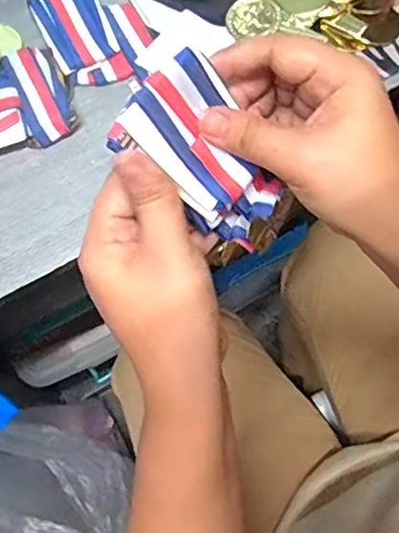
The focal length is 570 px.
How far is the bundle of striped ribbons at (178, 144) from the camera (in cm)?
28.9
